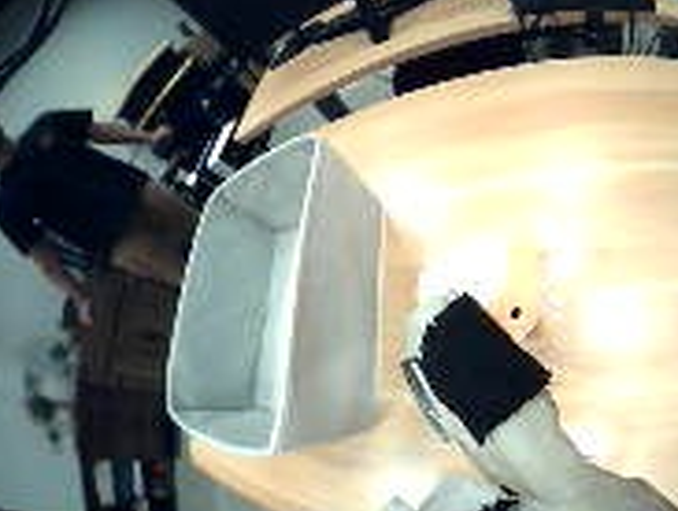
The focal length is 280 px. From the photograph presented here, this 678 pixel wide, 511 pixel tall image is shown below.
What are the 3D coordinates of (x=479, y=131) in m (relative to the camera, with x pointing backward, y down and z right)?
(-0.381, -0.197, 0.205)

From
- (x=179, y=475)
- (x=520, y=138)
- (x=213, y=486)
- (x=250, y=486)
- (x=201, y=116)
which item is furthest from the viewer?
(x=201, y=116)

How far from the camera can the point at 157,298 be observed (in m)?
2.068

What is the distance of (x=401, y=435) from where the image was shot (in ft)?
0.900

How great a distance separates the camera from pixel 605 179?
0.244m

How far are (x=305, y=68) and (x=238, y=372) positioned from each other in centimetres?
76.1

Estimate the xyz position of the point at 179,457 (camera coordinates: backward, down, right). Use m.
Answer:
(-1.791, 1.561, -1.387)

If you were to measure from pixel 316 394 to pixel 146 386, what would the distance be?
2292 millimetres

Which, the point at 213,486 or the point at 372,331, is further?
the point at 213,486

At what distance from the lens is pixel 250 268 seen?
471 millimetres

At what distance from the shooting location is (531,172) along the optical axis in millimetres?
307

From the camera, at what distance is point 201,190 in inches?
96.23

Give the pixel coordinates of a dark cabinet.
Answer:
[127,390]

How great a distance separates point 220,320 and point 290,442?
25.7 centimetres

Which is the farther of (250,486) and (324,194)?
(250,486)

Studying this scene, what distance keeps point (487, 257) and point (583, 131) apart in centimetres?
28.4

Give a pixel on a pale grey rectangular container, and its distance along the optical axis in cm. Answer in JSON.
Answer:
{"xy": [261, 301], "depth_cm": 47.1}

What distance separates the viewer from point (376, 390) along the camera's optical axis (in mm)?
310

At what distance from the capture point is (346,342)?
0.924ft
